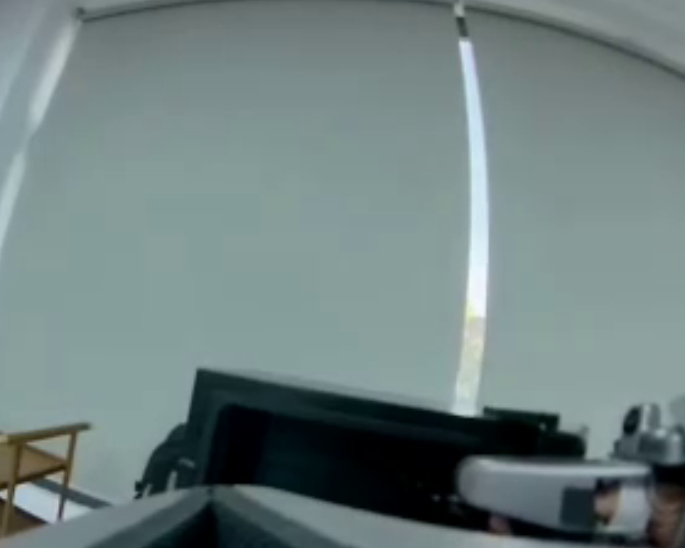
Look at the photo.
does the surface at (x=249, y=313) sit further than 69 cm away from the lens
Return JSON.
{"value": true}
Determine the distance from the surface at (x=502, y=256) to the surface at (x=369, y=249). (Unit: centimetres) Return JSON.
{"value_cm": 41}
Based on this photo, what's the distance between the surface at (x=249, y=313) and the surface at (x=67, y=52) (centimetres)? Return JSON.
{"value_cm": 149}
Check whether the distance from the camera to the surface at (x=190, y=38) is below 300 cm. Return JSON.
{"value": true}
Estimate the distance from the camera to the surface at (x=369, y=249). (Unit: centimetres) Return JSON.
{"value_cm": 115}
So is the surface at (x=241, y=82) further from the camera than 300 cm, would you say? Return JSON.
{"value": false}
